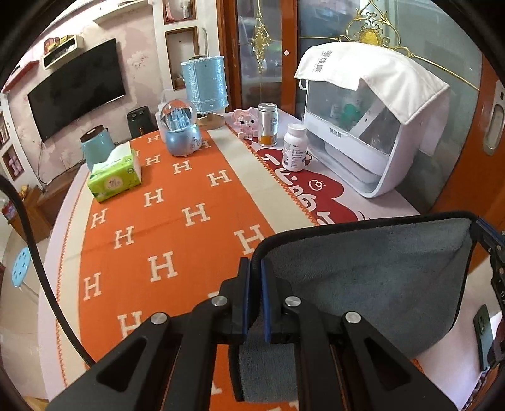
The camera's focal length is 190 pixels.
nearer item, the white cloth-covered appliance vs the white plastic pill bottle = white cloth-covered appliance
the white plastic pill bottle physical width (inches) = 1.9
distance from the white plastic pill bottle at (295, 147) to the white cloth-covered appliance at (372, 126) (inches) = 6.5
